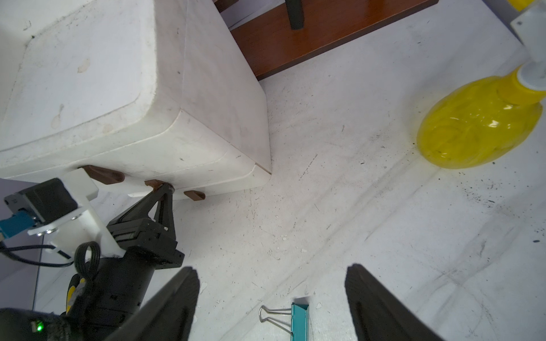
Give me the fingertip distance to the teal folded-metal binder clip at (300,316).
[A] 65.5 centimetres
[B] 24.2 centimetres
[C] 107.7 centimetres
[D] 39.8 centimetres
[B]
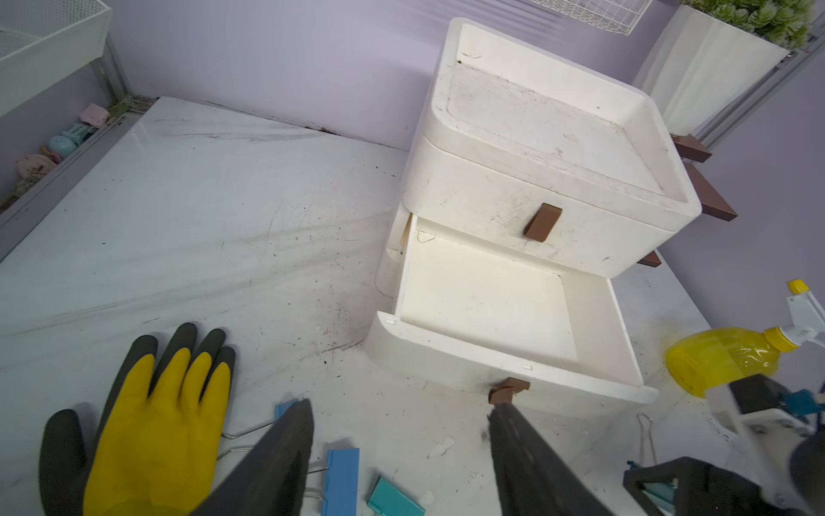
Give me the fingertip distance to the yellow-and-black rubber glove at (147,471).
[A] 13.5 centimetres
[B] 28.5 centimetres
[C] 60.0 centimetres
[B]
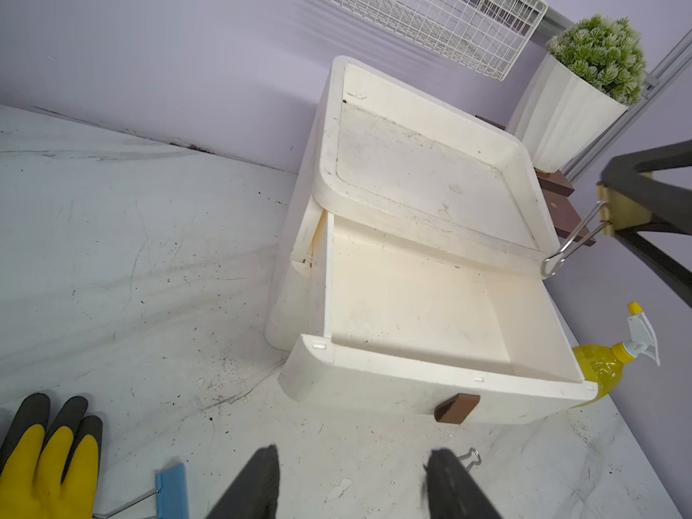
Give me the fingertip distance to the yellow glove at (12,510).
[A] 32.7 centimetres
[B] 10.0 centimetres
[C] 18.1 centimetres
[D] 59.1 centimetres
[A]
